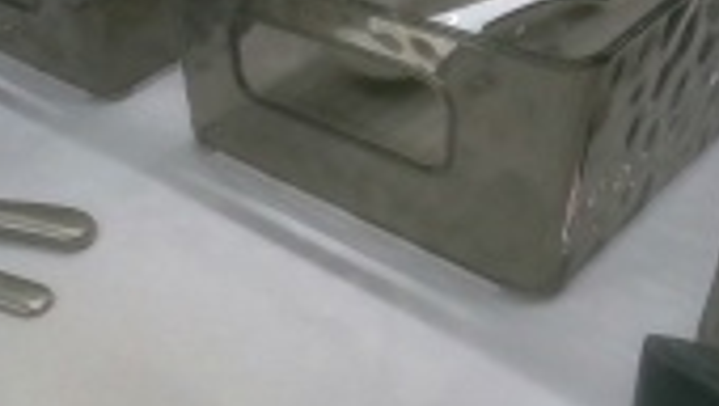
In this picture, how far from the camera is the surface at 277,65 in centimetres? Its depth is about 30.9 cm.
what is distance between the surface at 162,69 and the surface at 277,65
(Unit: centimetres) Looks like 10.0 cm.
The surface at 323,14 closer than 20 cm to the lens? no
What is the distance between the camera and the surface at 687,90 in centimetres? Estimated at 28.9 cm.
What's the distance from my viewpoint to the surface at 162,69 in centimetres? It's about 39.1 cm away.
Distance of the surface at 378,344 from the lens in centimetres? 26.2 cm.
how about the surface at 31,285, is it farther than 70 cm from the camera no
